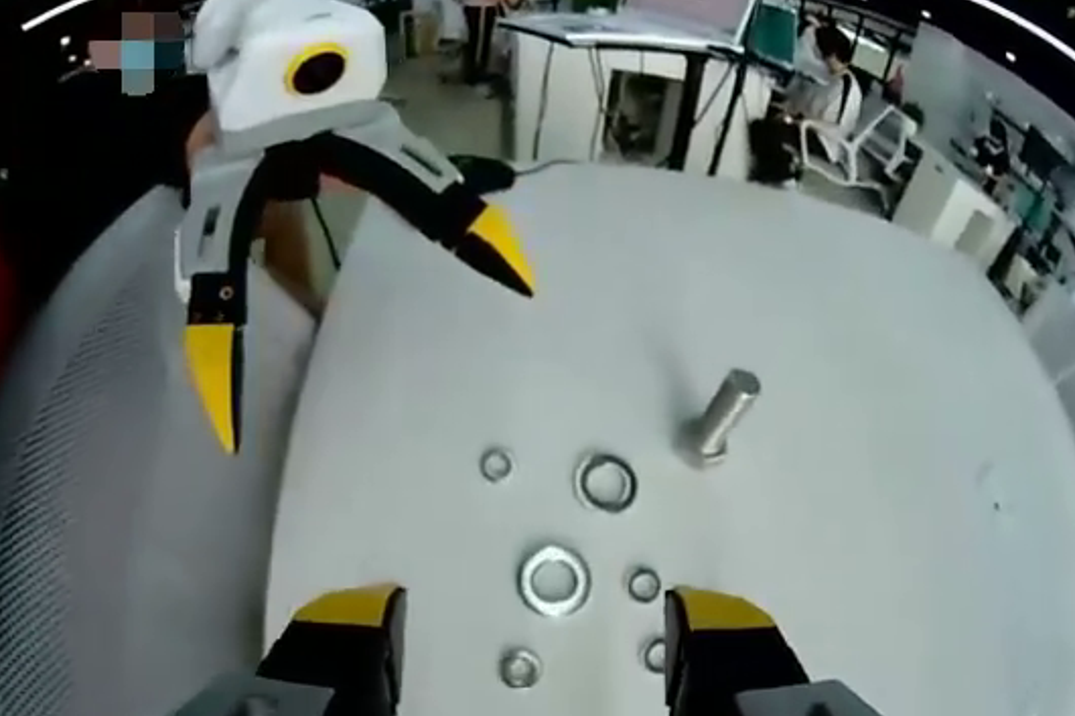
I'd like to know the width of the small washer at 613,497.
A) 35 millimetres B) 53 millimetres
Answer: A)
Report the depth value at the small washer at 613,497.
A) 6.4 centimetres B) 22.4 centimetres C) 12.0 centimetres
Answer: B)
